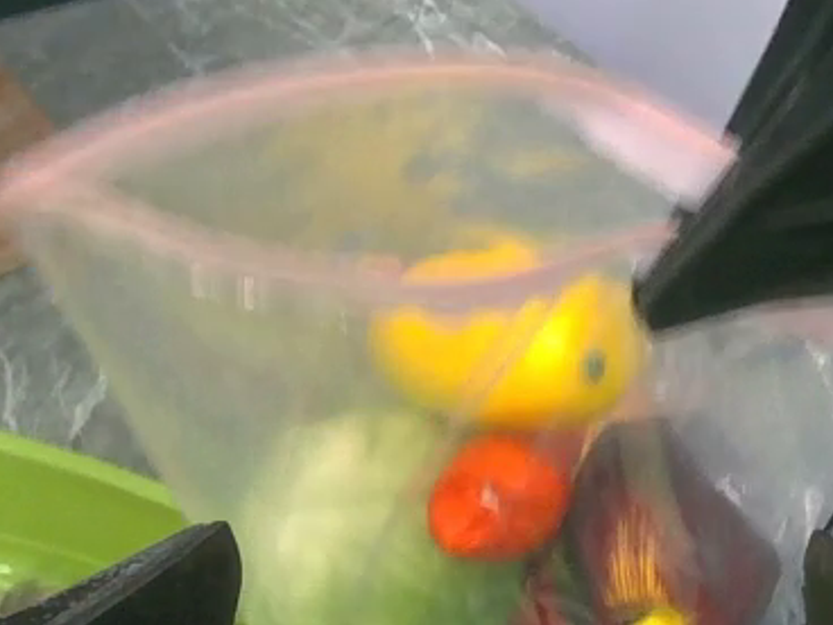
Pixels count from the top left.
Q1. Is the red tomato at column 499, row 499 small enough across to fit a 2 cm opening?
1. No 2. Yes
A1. 1. No

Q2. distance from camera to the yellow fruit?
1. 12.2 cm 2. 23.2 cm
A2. 2. 23.2 cm

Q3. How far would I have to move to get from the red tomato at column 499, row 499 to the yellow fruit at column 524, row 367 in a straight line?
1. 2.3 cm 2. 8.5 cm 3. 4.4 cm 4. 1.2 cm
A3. 3. 4.4 cm

